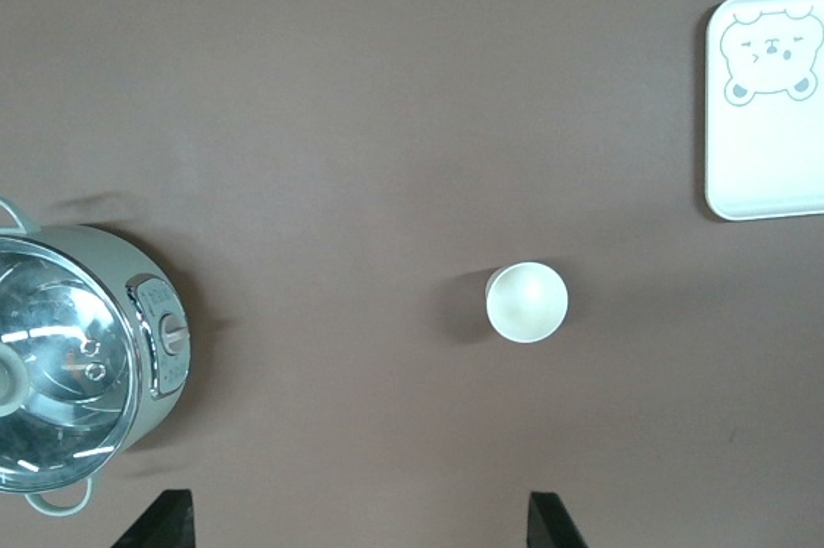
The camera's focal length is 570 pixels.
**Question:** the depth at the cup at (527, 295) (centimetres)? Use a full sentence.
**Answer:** Relative to the camera, the cup at (527, 295) sits at a depth of 54.8 centimetres.

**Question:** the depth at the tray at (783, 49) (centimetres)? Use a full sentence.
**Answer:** Relative to the camera, the tray at (783, 49) sits at a depth of 57.1 centimetres.

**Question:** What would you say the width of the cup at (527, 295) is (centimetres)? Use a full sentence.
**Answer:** The cup at (527, 295) has a width of 7.6 centimetres.

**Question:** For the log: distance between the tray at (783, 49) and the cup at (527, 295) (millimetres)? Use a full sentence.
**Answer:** The cup at (527, 295) lies at a distance from the tray at (783, 49) of about 367 millimetres.

